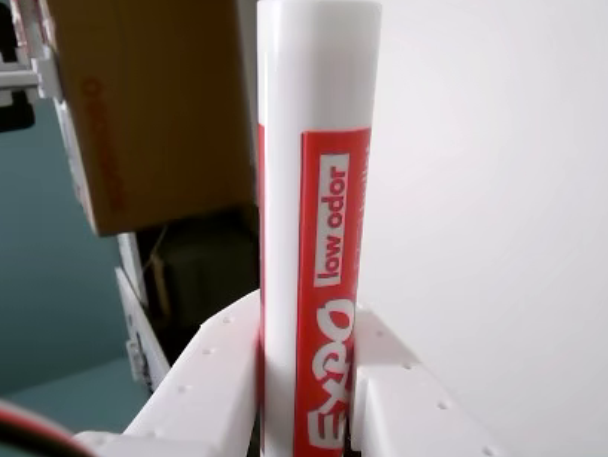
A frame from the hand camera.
**What's the spatial distance between the surface at 79,322 and the red marker at 315,249?**
3648mm

**Say the depth of the red marker at 315,249.**
It's about 97mm away.

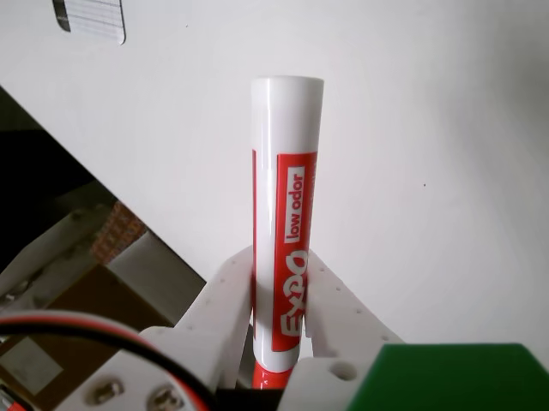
**What's the spatial distance between the red marker at 286,214 and the surface at 205,158?**
195mm

**Say the depth of the red marker at 286,214.**
It's about 95mm away.

